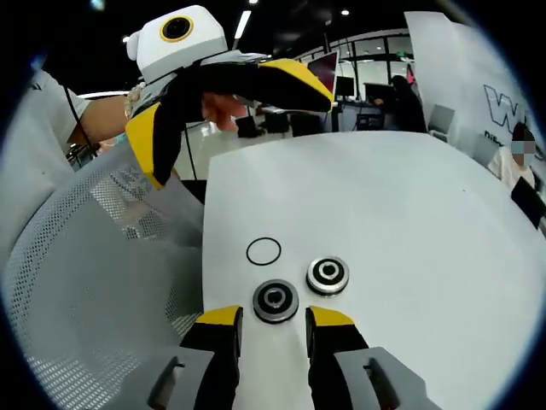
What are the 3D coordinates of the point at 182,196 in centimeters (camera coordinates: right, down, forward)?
(-16.8, -3.8, 29.4)

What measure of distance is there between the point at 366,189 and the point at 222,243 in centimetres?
25.8

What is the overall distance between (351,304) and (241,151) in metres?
0.506

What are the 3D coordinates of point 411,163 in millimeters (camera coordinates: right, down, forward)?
(371, -145, 371)

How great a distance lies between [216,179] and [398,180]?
40.1cm

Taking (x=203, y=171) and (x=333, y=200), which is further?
(x=203, y=171)

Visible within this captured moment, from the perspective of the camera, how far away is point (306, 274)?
0.564 feet

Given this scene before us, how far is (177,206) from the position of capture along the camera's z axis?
272 millimetres

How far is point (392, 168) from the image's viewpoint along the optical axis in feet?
1.153

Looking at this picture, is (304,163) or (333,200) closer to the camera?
(333,200)

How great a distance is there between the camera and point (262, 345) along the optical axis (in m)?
0.129

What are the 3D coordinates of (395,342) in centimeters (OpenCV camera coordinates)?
(11.0, 11.5, 10.6)

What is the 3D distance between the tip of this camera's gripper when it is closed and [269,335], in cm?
4.6

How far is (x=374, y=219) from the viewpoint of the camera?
0.761 ft

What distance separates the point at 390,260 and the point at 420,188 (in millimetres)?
223

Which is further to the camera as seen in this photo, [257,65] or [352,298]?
[352,298]

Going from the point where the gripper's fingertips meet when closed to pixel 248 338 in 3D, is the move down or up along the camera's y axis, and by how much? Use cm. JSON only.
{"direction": "down", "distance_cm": 4.8}

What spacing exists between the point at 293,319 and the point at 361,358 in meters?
0.111

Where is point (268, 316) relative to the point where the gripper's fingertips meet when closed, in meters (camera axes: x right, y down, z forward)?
(-0.010, 0.024, 0.014)

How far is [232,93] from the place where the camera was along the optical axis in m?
0.126

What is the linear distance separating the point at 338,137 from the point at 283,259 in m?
0.531

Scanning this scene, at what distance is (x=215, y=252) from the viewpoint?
0.221 m

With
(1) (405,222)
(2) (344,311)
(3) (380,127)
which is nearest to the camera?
(2) (344,311)

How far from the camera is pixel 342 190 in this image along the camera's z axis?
0.979ft

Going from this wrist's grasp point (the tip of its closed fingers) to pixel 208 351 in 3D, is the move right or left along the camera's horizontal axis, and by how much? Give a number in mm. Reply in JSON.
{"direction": "left", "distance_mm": 32}

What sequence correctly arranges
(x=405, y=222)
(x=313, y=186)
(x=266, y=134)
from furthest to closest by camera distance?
1. (x=266, y=134)
2. (x=313, y=186)
3. (x=405, y=222)

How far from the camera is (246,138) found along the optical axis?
323.6 centimetres
